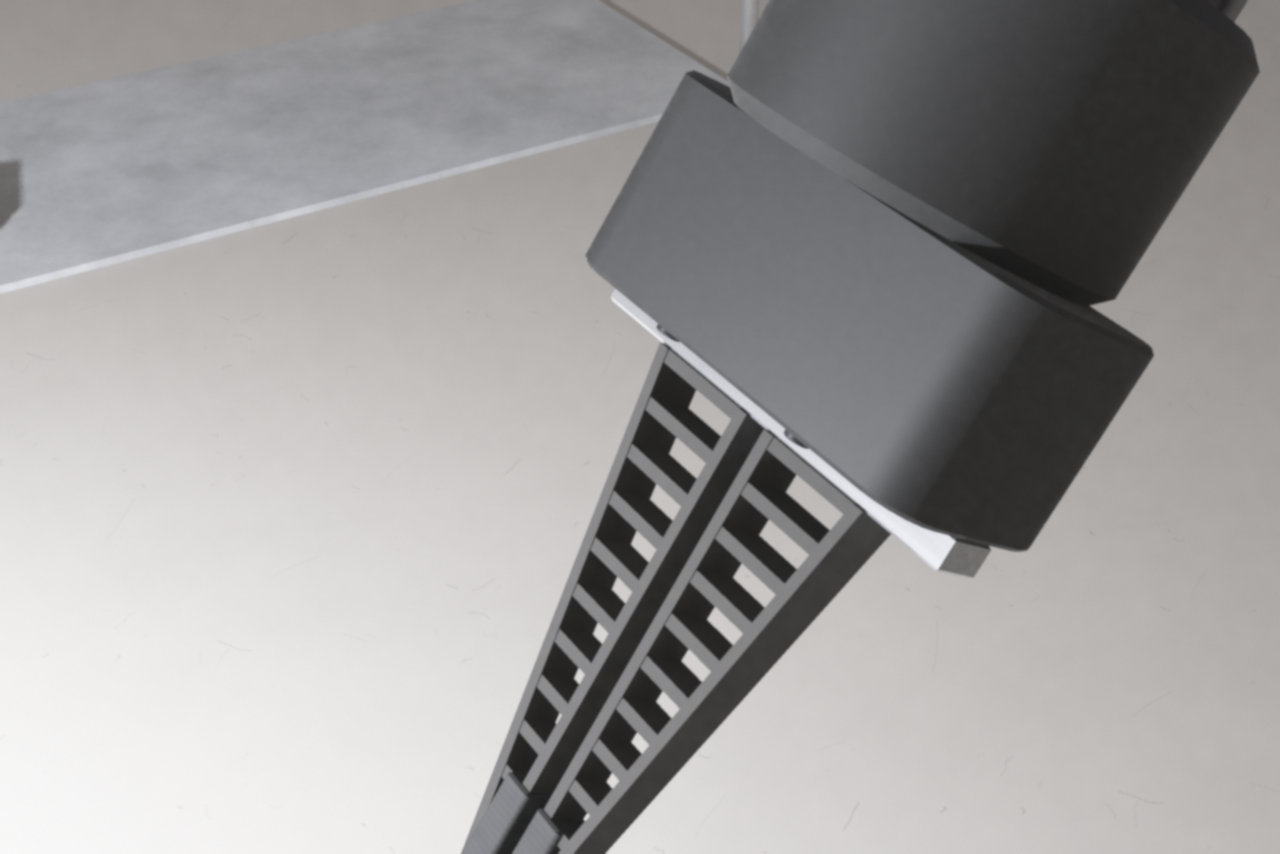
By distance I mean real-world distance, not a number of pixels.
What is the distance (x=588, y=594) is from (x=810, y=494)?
2.198ft

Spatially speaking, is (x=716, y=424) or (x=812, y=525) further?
(x=716, y=424)

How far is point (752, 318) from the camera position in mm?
279

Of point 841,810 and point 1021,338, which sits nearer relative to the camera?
point 1021,338

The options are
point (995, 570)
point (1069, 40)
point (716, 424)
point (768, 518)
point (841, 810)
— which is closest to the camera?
point (1069, 40)

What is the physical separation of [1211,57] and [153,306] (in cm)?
95.2

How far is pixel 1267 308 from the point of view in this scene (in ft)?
3.759

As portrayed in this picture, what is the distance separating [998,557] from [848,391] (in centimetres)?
69.2

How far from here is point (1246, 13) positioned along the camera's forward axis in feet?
5.089

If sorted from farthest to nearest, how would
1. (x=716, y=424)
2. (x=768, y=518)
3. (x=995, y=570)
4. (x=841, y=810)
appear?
(x=716, y=424), (x=995, y=570), (x=841, y=810), (x=768, y=518)

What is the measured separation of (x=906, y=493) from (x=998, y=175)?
4.6cm

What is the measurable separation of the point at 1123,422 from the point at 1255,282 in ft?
0.665

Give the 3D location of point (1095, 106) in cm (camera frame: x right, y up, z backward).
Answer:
(6.3, 4.4, -25.0)

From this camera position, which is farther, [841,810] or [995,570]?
[995,570]

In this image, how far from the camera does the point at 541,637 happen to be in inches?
34.57

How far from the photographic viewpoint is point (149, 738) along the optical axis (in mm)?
817

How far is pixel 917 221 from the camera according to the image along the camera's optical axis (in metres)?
0.257

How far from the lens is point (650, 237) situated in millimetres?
297

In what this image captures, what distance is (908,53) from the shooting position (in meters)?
0.252

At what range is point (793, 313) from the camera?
27.4 cm

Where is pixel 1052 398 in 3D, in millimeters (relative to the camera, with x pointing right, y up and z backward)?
(59, 4, -259)

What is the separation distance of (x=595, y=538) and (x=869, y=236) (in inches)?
3.14

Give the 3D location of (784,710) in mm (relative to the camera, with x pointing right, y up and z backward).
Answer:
(67, -131, -839)
